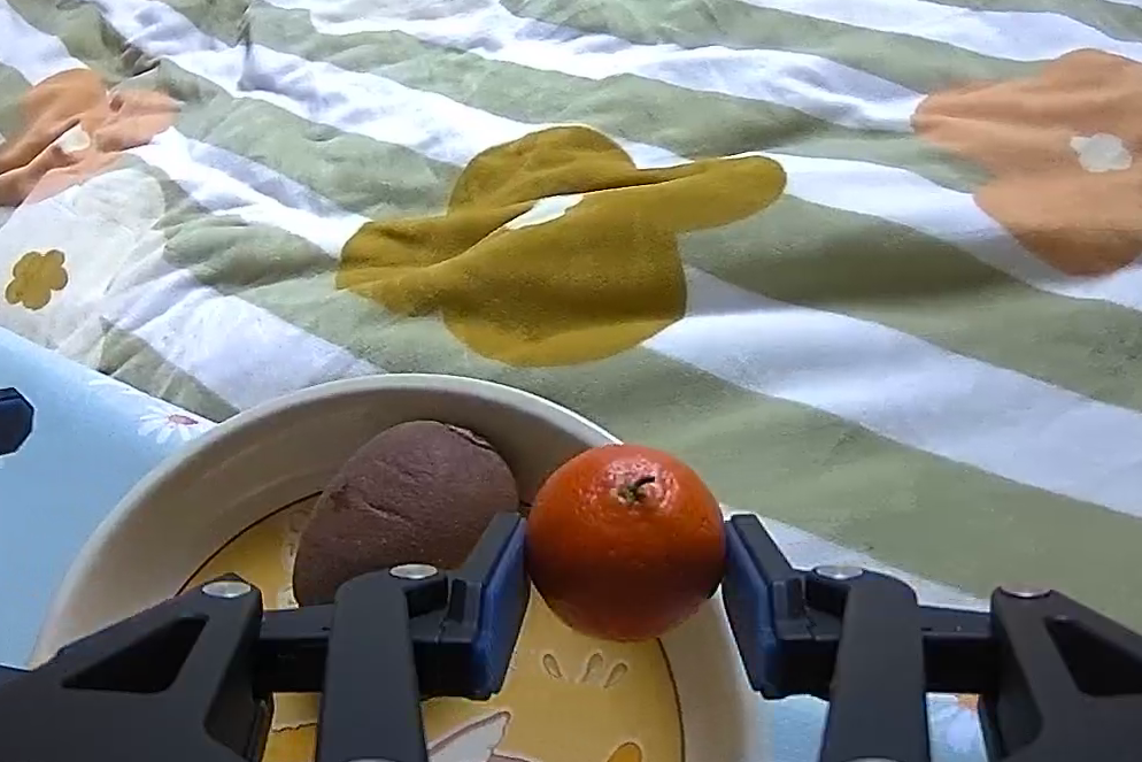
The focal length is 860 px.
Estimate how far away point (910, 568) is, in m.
0.397
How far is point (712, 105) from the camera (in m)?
0.650
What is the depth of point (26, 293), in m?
0.617
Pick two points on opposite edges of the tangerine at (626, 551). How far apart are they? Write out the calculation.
Real size: about 3.2 cm
Edges: (626, 445), (626, 640)
Size in the image = 640 - 445 = 195 px
